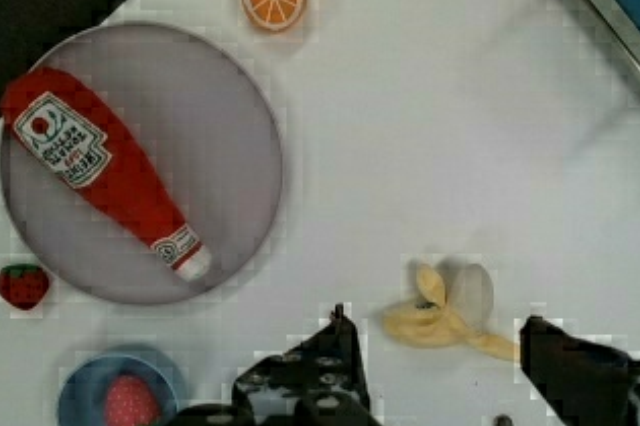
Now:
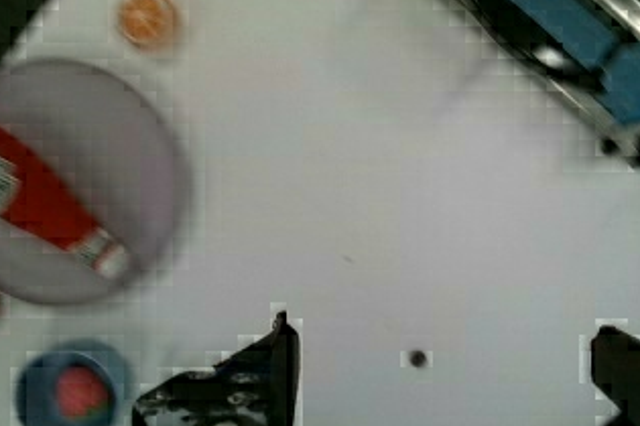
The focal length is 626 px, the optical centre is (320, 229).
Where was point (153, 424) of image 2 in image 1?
on the gripper
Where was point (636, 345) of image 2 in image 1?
on the gripper
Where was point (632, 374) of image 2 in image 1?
on the gripper
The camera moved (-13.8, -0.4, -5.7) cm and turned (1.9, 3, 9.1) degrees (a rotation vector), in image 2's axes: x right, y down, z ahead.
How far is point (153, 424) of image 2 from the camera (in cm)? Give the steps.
In image 1: it moves with the camera, so can't triangulate
Depth ~ 11.0 cm
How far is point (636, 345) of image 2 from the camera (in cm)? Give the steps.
In image 1: it moves with the camera, so can't triangulate
Depth ~ 15.2 cm
